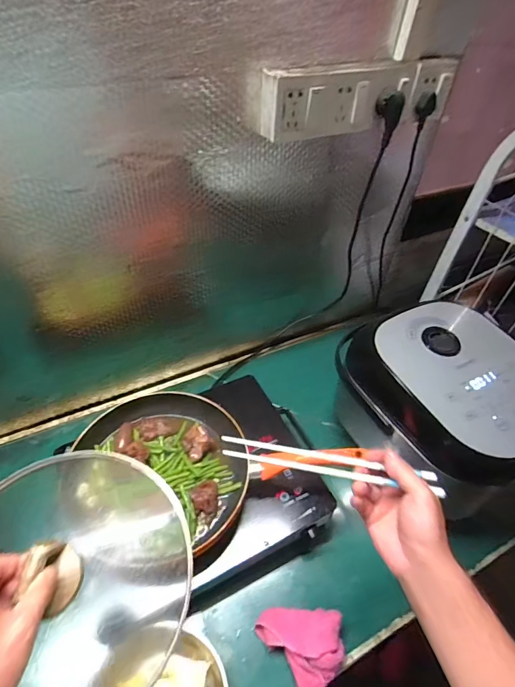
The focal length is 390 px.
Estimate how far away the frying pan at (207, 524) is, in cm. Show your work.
Endpoints: (91, 423), (229, 541)
Physical span ≈ 29.5 cm
Apparent span = √((229 - 91)² + (541 - 423)²) = 182 px
Distance = focal length · physical span / apparent span = 390 · 29.5 / 182 = 63.2 cm
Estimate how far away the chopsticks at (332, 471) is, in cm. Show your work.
Endpoints: (224, 450), (444, 489)
Physical span ≈ 25.5 cm
Apparent span = √((444 - 224)² + (489 - 450)²) = 223 px
Distance = focal length · physical span / apparent span = 390 · 25.5 / 223 = 44.6 cm
